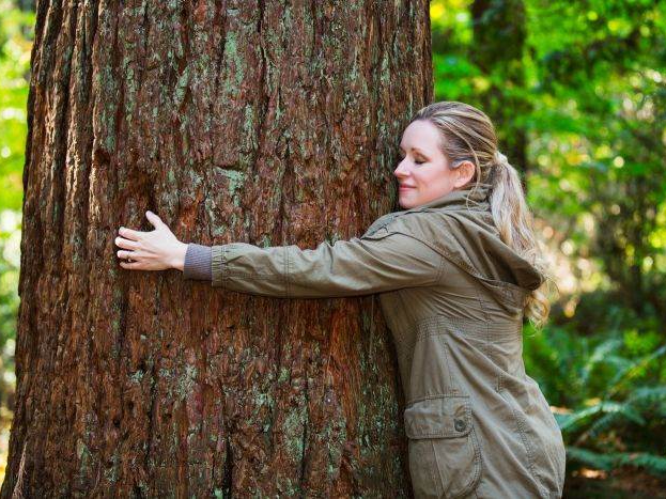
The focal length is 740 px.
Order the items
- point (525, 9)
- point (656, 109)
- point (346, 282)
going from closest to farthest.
1. point (346, 282)
2. point (656, 109)
3. point (525, 9)

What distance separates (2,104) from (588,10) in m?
7.00

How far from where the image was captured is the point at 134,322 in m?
2.53

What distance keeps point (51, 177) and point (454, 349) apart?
1607 millimetres

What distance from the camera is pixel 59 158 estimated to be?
2758 mm

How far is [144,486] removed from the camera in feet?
8.22

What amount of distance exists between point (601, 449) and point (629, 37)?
4.43 metres

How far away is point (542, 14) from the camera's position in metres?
9.04

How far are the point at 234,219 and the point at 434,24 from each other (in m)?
8.88

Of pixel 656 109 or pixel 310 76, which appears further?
pixel 656 109

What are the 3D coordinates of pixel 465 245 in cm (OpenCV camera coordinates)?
(48, -2, 265)

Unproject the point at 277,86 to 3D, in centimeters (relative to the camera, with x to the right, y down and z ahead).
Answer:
(-19, -57, 257)

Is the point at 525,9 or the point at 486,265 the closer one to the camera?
the point at 486,265

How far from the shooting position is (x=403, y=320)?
2707 mm

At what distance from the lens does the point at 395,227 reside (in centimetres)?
258

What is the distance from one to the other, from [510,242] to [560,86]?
6085 millimetres

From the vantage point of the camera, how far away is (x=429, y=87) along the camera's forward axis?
305 cm

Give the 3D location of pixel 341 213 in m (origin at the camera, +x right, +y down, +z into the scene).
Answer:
(0.03, -0.13, 2.68)

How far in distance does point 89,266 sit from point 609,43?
21.1 feet

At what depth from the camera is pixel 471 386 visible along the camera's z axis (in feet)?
8.40

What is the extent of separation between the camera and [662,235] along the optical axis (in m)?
11.1

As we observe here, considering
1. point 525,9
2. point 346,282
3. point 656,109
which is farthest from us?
point 525,9
